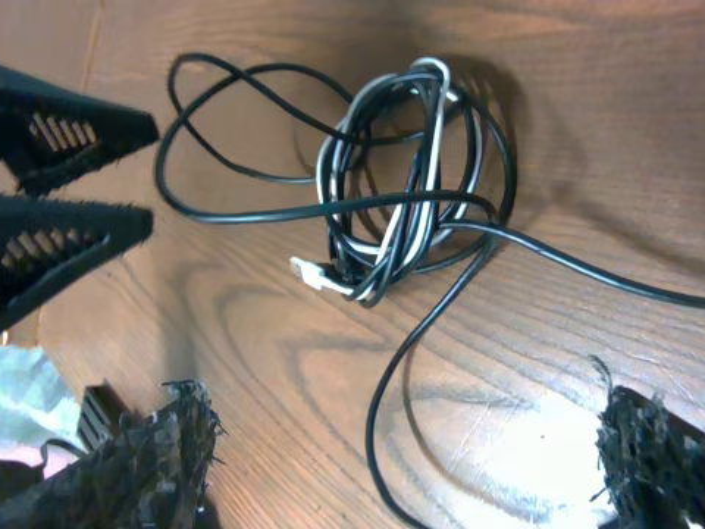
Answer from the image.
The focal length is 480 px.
From where the picture was taken, pixel (683, 469) is about 7 centimetres away.
Pixel (432, 37) appears at a camera distance of 28 centimetres.
Of pixel (222, 396) and pixel (523, 328), the shallower in depth is pixel (523, 328).
The camera is separated from pixel (131, 44) by 69 centimetres.
The range from the camera to pixel (232, 144) is 45 centimetres.
Looking through the camera, pixel (472, 450) is about 24 centimetres away.
The 3D distance between pixel (683, 469) and pixel (472, 450) comes to 18 centimetres.
The straight-line distance between pixel (222, 396) and pixel (523, 328) is 28 centimetres.
